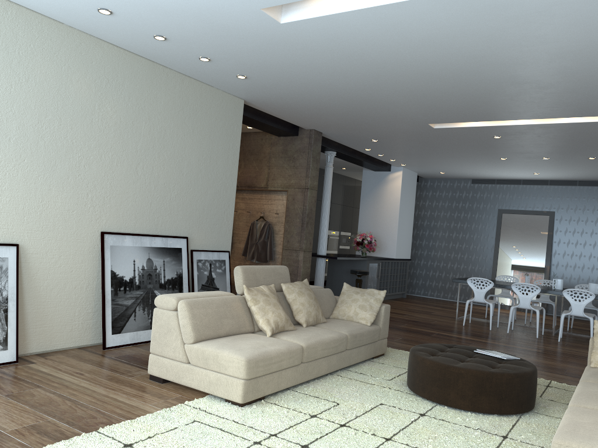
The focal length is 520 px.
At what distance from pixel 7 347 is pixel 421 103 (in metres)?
5.04

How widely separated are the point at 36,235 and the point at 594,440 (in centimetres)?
441

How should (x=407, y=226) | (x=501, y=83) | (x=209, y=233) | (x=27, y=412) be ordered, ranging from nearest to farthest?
(x=27, y=412)
(x=501, y=83)
(x=209, y=233)
(x=407, y=226)

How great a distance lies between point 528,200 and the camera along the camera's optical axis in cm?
1183

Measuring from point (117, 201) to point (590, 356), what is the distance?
4685 millimetres

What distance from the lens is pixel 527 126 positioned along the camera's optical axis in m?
6.95

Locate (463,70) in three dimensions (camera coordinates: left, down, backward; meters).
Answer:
(-1.59, -1.48, -5.01)

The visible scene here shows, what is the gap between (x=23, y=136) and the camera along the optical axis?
4.45 m

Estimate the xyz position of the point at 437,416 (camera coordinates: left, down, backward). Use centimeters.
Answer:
(-103, 143, -386)

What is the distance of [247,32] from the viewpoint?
14.9 ft

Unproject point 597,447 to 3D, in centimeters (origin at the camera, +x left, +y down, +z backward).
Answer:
(-144, 108, -249)

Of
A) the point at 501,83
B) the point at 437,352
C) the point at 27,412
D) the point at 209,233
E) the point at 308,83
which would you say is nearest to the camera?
the point at 27,412

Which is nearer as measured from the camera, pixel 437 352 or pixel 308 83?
pixel 437 352

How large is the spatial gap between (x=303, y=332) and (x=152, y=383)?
1369mm

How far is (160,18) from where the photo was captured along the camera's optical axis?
439cm

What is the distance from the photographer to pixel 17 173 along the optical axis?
4.42m

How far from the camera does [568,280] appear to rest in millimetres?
11291

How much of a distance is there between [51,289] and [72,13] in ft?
8.01

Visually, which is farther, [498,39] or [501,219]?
[501,219]

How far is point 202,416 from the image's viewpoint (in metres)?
3.42

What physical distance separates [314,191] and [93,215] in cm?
413

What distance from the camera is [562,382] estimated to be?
5320 millimetres

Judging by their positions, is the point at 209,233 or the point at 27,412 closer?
the point at 27,412
